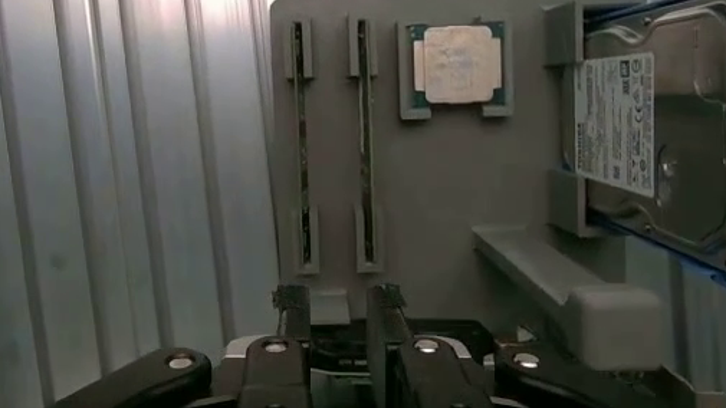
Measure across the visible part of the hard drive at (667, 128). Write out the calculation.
Real span ≈ 10.2 cm
Opposite edges: (666, 1), (669, 248)
Apparent span = √((669 - 666)² + (248 - 1)²) = 247 px
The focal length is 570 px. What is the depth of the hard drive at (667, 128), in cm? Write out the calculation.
Distance = focal length · real span / apparent span = 570 · 10.2 / 247 = 23.5 cm
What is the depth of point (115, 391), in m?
0.088
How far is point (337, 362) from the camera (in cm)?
26.7
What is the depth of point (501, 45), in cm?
31.6
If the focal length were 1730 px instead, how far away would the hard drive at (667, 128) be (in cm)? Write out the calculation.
Distance = focal length · real span / apparent span = 1730 · 10.2 / 247 = 71.4 cm
